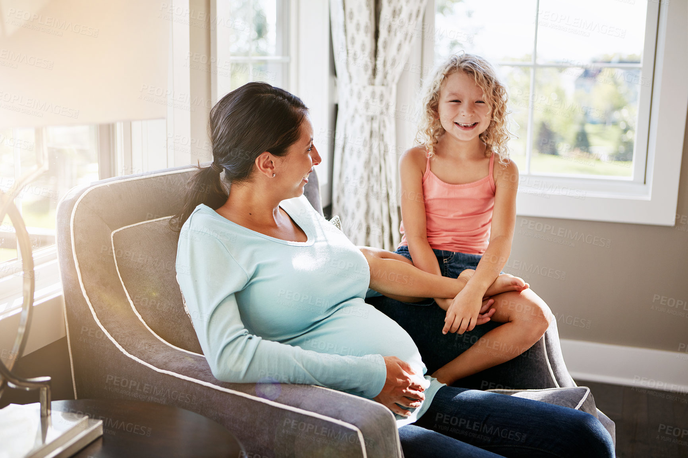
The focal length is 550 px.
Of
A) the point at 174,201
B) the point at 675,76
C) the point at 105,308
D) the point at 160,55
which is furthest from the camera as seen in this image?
the point at 675,76

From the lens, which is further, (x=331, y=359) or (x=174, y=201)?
(x=174, y=201)

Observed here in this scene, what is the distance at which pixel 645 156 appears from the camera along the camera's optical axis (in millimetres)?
2617

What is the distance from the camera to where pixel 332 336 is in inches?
47.8

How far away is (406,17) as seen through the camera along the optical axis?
2594mm

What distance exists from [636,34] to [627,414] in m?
1.73

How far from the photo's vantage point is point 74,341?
3.85 feet

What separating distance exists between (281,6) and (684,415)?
2.61 m

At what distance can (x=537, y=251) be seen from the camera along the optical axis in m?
2.70

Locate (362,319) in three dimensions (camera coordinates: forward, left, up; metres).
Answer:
(1.27, -0.04, -0.21)

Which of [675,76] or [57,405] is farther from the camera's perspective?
[675,76]

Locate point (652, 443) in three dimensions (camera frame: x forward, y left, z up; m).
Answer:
(2.09, -1.18, -0.82)

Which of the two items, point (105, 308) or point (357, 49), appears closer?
point (105, 308)

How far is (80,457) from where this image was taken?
0.84 meters

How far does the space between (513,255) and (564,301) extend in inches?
13.4

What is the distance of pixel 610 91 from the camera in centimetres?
264

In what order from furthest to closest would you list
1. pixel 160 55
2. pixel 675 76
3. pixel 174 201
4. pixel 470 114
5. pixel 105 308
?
pixel 675 76 → pixel 470 114 → pixel 174 201 → pixel 105 308 → pixel 160 55

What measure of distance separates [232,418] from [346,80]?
2.03 m

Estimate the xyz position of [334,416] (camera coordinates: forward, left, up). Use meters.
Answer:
(0.92, 0.02, -0.31)

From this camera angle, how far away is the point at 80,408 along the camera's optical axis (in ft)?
3.21

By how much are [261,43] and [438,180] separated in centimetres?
116

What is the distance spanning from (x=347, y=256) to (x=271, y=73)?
5.12 ft

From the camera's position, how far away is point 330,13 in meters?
2.74
